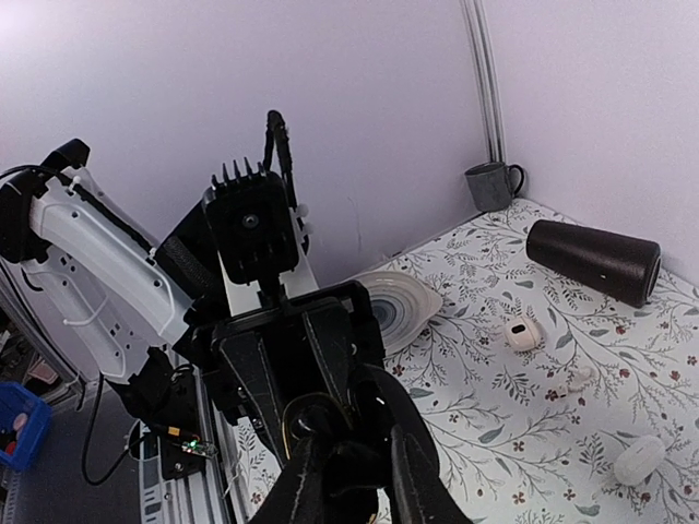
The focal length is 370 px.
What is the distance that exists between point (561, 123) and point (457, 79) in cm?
22.8

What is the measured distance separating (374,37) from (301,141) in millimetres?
228

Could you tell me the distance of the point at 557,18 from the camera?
453 mm

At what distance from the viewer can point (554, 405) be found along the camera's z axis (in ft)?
1.22

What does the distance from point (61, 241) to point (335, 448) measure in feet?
0.98

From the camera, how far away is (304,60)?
0.55 meters

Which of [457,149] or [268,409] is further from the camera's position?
[457,149]

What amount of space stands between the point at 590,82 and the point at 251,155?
574 mm

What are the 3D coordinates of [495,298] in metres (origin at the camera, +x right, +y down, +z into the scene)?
(0.224, 0.060, 0.547)

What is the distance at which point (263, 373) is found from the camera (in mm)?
153

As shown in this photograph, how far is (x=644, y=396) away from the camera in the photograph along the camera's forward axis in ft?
1.08

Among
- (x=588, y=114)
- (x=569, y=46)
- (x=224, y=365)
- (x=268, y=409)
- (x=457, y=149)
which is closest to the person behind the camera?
(x=268, y=409)

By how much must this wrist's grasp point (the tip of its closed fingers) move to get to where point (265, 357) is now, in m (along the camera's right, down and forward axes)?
(-0.039, -0.009, 0.066)

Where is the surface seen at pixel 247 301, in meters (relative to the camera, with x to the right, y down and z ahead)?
(-0.057, 0.023, 0.201)

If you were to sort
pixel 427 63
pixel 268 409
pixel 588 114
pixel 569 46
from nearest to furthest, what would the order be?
1. pixel 268 409
2. pixel 569 46
3. pixel 588 114
4. pixel 427 63

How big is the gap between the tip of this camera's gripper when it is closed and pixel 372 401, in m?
0.02

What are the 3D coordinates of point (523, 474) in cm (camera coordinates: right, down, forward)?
(18.3, 22.7, 32.1)

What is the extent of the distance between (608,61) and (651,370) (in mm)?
444

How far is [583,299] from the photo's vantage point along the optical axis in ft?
1.58

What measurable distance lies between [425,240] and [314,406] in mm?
719

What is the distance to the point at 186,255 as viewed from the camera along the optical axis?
0.24 meters

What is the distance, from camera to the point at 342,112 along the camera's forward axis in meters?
0.62

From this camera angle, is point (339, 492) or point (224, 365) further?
point (224, 365)

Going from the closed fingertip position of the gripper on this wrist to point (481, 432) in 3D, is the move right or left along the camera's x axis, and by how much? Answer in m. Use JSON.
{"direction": "right", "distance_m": 0.148}

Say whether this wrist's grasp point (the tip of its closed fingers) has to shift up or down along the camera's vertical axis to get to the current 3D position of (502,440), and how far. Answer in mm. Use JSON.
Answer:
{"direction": "down", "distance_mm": 151}

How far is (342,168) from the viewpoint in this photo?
66.5 centimetres

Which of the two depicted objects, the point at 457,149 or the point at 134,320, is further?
the point at 457,149
